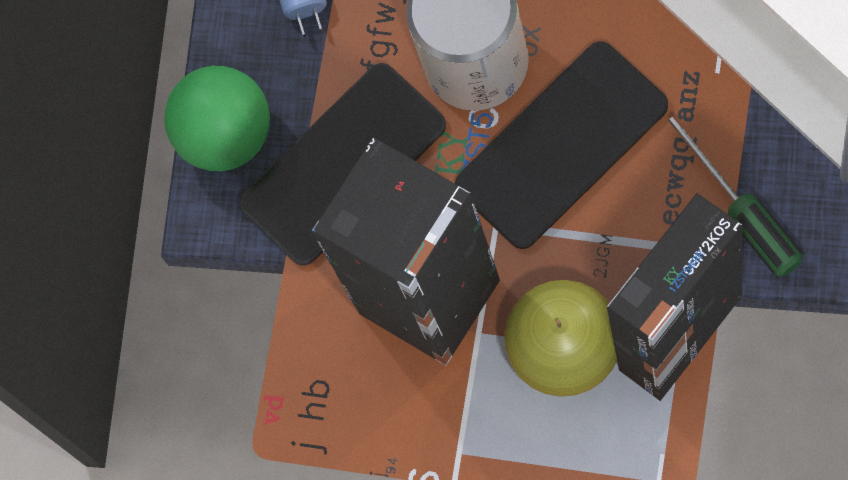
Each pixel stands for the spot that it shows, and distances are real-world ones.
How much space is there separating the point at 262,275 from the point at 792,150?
103.1 centimetres

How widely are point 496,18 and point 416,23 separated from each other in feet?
0.175

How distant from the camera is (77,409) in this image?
258.0 cm

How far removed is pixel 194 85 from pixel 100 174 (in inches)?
32.67

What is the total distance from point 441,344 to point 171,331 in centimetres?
102.9

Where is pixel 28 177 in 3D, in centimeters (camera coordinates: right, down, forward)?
(-35.6, -5.6, 236.0)

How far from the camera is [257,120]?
1.798m

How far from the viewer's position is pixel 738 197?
178.5 centimetres

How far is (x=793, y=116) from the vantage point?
180.3 cm

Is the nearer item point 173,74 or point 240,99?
point 240,99

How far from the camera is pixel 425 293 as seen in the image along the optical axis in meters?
1.630

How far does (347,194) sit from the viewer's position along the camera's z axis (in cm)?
160.6

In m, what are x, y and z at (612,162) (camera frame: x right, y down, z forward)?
(0.130, -0.053, 1.808)

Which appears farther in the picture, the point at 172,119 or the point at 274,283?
the point at 274,283

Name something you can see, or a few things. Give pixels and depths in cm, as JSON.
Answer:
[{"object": "phone", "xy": [334, 153], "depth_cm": 183.2}]

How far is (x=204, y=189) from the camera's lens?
1845mm

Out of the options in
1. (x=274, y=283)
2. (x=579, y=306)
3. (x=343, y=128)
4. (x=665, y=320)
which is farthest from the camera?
(x=274, y=283)

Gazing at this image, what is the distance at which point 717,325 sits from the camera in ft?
5.801
